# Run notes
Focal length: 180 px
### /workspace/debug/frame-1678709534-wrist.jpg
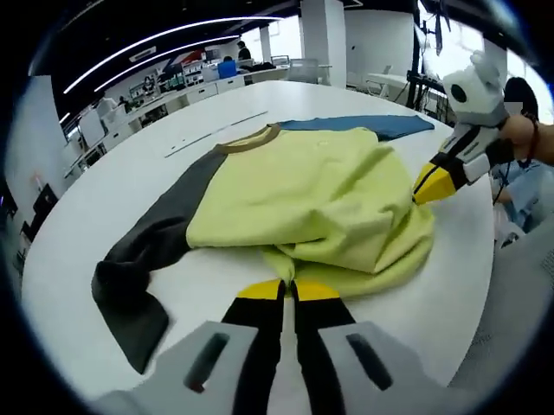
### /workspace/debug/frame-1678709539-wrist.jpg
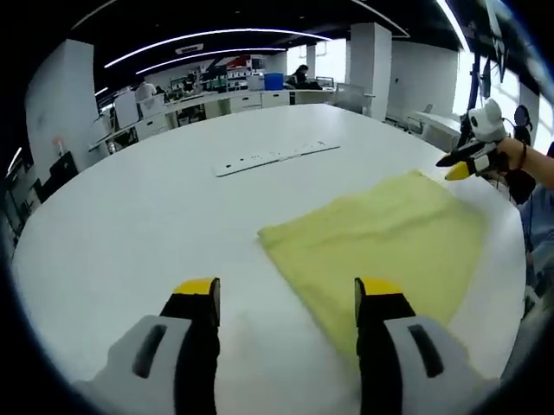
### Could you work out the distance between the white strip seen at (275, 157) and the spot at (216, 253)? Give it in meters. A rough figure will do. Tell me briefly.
Best guess: 0.24 m.

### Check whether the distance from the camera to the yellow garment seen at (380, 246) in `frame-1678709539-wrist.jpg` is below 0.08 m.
No

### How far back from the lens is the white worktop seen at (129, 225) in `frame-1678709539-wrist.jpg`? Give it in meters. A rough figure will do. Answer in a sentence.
I'd say 0.22 m.

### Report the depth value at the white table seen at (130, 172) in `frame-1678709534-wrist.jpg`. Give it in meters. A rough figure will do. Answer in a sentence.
Its depth is about 0.33 m.

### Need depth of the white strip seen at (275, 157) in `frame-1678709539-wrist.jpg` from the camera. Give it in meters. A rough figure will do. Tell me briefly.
Approximately 0.37 m.

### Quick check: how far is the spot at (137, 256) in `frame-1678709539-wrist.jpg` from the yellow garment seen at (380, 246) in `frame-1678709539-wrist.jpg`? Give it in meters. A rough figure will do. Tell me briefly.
Close to 0.31 m.

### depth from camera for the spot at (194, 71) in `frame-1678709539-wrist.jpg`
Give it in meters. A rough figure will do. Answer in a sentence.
The depth is 4.33 m.

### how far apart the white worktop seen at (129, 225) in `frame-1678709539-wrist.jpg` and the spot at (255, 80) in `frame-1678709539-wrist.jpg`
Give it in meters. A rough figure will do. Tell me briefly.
About 2.78 m apart.

